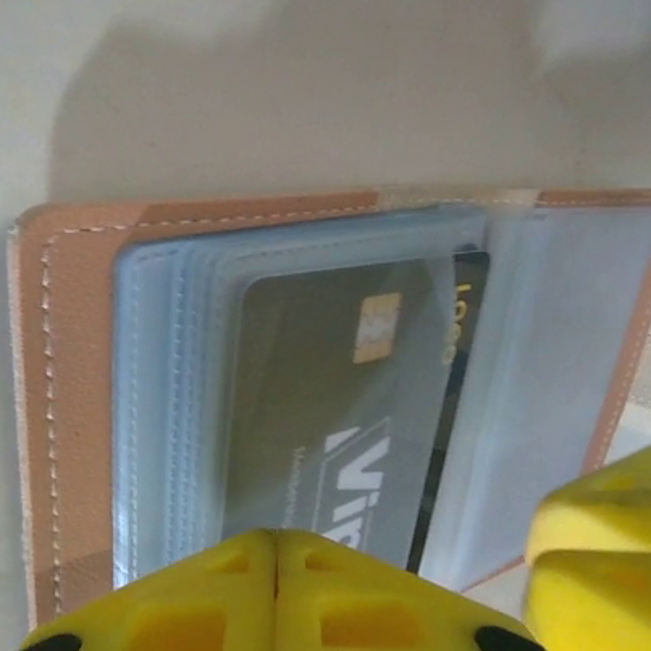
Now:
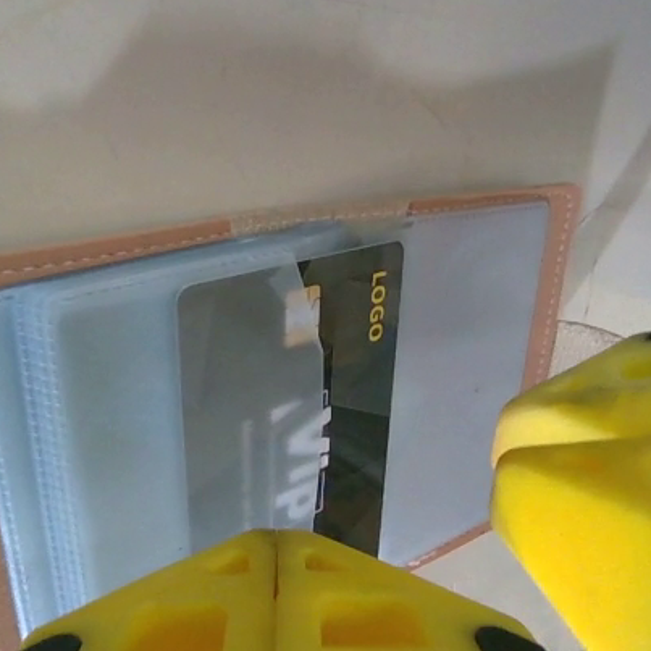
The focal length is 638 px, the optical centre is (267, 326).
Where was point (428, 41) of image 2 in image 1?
[572, 18]
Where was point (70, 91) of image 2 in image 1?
[242, 25]
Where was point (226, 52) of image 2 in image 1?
[394, 3]
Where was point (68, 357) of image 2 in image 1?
[222, 326]
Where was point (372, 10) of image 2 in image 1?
out of view
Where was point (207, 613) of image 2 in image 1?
on the gripper
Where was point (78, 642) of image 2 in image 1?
on the gripper
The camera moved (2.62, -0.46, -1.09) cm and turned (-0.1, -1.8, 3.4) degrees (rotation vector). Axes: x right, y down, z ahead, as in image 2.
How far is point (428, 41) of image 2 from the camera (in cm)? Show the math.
Same point in image 1: (572, 18)
Lens distortion: small
Corrected for the turn = (572, 18) rotated by (0.1, 1.8, -3.4) degrees = (578, -7)
Parallax in x = 578 - 428 = 150 px
Pixels from centre = 578 - 267 = 311 px
Depth = (focal length * move right - pixels from centre * move ahead) / parallax = (638 * 2.62 - 311 * (-1.09)) / 150 = (1671.56 - (-338.99)) / 150 = 2010.55 / 150 = 13.4 cm
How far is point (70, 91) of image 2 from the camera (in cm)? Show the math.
Same point in image 1: (242, 25)
Lens distortion: small
Corrected for the turn = (242, 25) rotated by (0.1, 1.8, -3.4) degrees = (244, 25)
Parallax in x = 244 - 70 = 174 px
Pixels from centre = 244 - 267 = -23 px
Depth = (focal length * move right - pixels from centre * move ahead) / parallax = (638 * 2.62 - (-23) * (-1.09)) / 174 = (1671.56 - 25.07) / 174 = 1646.49 / 174 = 9.5 cm
